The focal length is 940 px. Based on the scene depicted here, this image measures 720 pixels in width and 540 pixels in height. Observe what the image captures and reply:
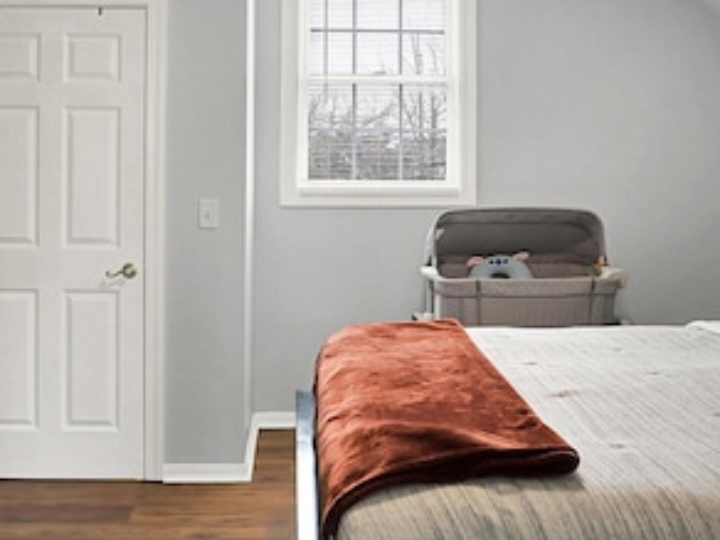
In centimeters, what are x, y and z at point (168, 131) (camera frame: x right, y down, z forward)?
(-81, -59, 393)

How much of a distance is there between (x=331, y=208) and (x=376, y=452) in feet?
9.81

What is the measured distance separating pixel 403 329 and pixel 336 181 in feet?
6.00

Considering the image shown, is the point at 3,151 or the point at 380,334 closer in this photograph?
the point at 380,334

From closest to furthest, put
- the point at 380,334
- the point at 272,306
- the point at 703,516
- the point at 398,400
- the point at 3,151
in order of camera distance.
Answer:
1. the point at 703,516
2. the point at 398,400
3. the point at 380,334
4. the point at 3,151
5. the point at 272,306

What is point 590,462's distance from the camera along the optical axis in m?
1.95

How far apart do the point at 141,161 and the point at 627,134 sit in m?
2.55

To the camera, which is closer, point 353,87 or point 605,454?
point 605,454

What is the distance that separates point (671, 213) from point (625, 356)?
2.28m

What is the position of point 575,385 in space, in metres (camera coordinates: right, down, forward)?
(0.57, 0.30, 2.57)

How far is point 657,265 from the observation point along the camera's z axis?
16.4ft

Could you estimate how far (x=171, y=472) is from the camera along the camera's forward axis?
13.3ft

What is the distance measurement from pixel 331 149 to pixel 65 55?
4.97ft

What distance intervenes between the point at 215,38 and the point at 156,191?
2.29ft

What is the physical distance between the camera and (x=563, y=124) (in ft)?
16.1

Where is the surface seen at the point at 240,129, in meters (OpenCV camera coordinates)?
(-0.51, -0.60, 3.94)

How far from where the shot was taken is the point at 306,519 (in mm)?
2484

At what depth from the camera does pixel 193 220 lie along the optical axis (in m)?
3.97

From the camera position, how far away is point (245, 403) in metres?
4.05

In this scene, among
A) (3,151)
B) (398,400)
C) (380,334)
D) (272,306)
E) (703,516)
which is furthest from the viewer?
(272,306)

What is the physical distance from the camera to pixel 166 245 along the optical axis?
13.0 feet

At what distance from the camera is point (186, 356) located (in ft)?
13.2
